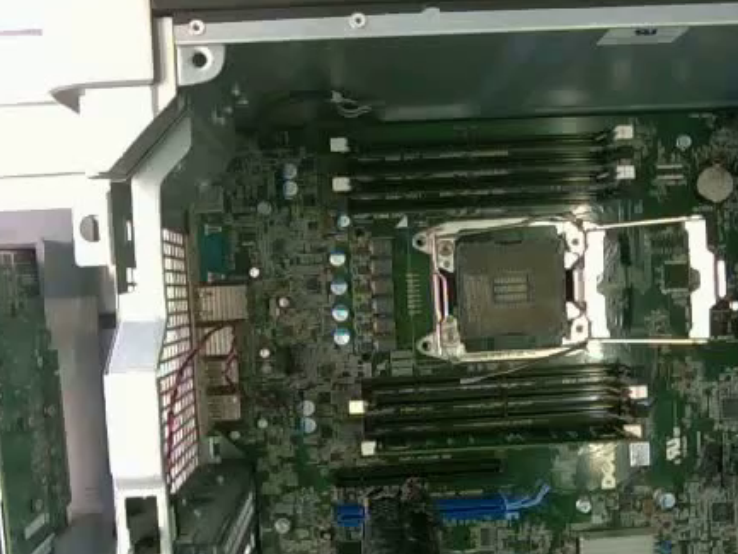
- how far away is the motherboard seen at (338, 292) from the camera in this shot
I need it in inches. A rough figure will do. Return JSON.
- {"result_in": 14}
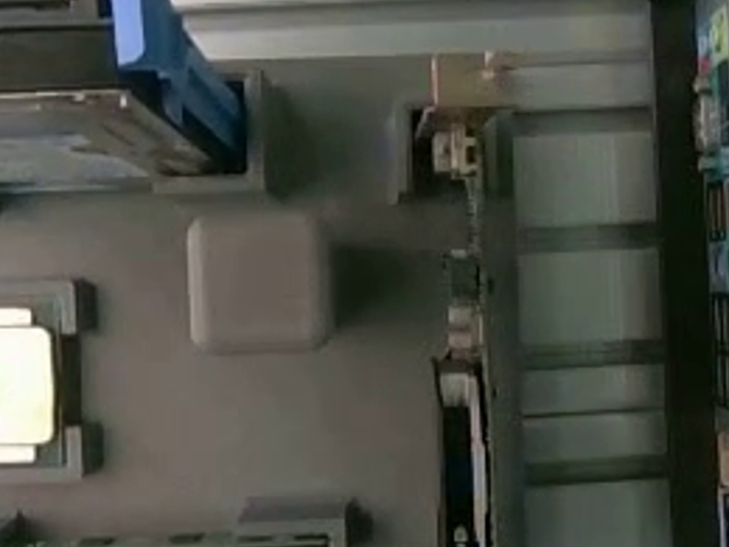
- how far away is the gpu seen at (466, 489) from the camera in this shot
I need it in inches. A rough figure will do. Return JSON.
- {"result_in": 11}
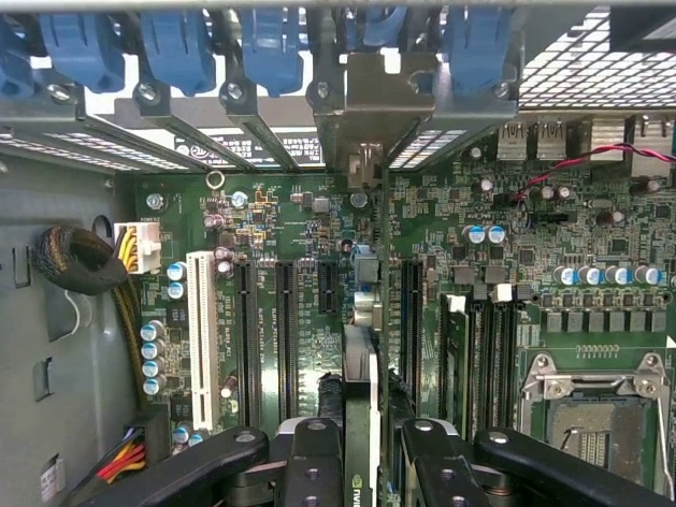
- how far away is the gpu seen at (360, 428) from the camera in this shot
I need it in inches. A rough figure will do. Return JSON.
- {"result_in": 5}
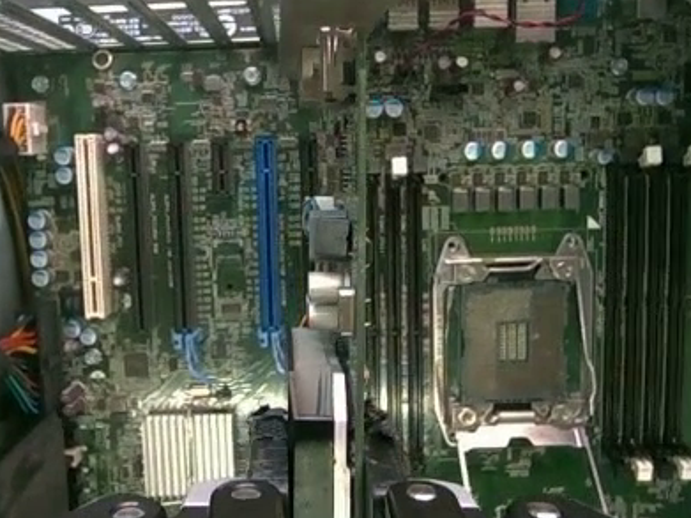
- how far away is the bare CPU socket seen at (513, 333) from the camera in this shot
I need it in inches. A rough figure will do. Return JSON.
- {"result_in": 13}
